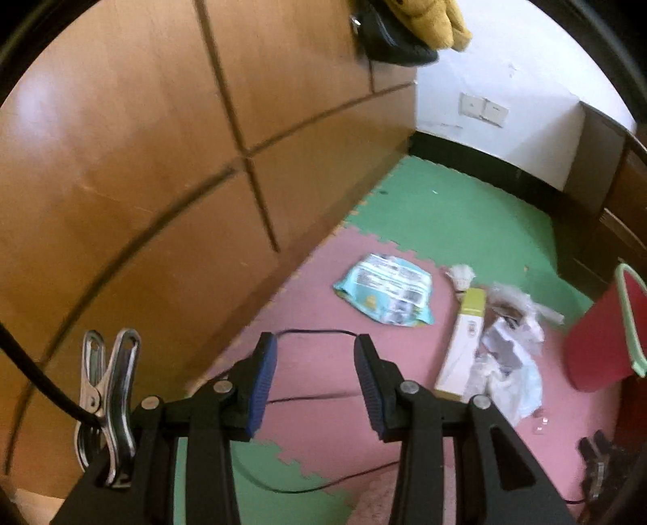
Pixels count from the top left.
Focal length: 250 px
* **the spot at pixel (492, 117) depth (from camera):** 578 millimetres
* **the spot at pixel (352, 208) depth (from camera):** 715 millimetres
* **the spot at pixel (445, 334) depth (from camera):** 471 millimetres
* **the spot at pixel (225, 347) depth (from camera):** 506 millimetres
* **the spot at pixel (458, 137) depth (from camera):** 738 millimetres
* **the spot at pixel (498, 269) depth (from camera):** 544 millimetres
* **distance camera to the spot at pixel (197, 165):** 254 millimetres
